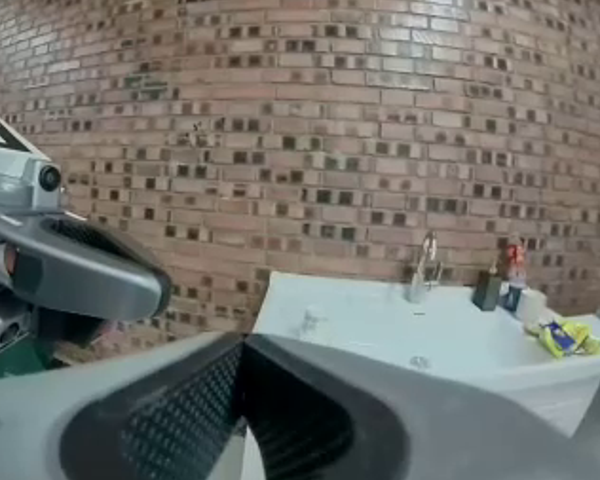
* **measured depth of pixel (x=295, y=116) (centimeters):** 94
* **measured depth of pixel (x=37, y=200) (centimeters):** 13
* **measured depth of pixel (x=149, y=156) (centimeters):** 98
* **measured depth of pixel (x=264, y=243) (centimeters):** 104
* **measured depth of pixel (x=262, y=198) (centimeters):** 101
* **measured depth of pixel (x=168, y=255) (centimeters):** 106
